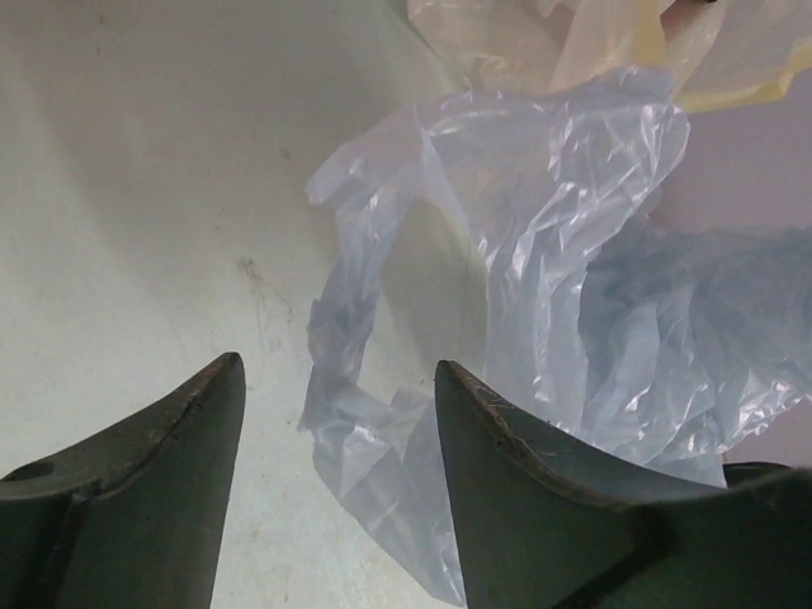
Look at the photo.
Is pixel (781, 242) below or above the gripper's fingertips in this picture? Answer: above
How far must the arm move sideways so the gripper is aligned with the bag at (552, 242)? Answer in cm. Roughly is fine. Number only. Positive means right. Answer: +6
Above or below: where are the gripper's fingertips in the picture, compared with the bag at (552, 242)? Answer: below
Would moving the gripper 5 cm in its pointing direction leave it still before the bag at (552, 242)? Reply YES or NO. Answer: NO
